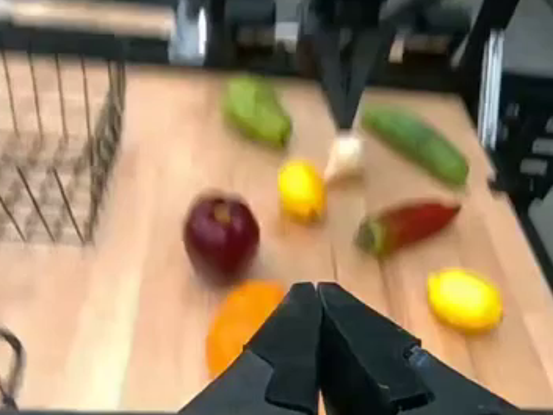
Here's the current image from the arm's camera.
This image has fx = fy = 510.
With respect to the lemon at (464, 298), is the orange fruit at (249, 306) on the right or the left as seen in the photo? left
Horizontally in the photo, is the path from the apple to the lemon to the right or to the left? right
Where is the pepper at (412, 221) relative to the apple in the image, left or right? right
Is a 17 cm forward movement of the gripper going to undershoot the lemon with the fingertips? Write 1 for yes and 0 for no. 1
